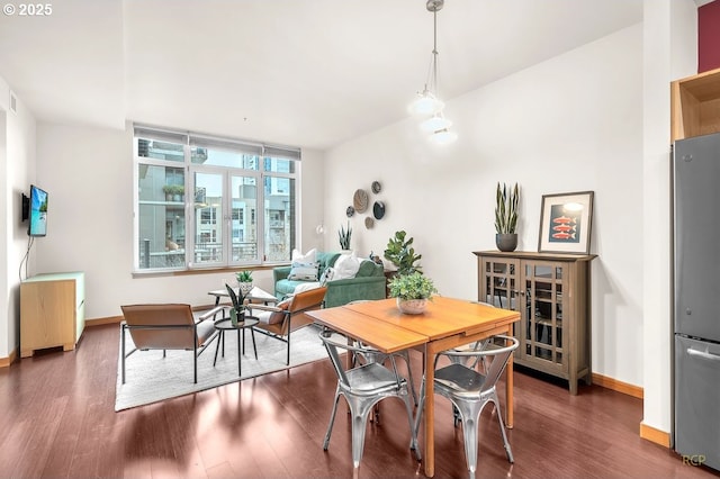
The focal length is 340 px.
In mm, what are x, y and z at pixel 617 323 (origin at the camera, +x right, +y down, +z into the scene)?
(2186, 713, 2902)

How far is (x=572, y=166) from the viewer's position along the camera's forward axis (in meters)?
3.18

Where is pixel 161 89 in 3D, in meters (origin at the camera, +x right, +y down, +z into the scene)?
(-2.30, -1.74, 3.96)

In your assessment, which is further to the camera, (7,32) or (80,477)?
(7,32)

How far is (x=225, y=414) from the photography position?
8.35 feet

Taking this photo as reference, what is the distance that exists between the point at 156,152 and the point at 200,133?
2.46ft

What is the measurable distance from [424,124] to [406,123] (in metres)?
2.51

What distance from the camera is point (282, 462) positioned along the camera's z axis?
200cm

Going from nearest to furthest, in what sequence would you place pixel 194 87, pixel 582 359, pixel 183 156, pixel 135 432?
pixel 135 432, pixel 582 359, pixel 194 87, pixel 183 156

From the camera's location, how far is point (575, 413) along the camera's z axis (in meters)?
2.53

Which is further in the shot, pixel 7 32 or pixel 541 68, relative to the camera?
pixel 541 68

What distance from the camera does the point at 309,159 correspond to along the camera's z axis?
22.7 feet

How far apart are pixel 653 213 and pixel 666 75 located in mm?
865

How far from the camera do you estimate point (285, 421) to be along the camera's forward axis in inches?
96.5

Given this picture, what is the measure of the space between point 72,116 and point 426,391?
5352mm

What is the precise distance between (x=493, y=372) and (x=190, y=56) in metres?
3.64

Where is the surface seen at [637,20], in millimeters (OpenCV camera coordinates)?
(2219, -1751, 2730)

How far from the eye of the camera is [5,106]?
3326mm

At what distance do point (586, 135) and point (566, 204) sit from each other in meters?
0.63

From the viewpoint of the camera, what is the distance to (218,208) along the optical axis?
19.9 ft

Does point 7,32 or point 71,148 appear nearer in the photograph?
point 7,32

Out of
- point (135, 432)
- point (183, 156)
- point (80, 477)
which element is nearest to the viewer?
point (80, 477)

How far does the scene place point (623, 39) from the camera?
2842 millimetres
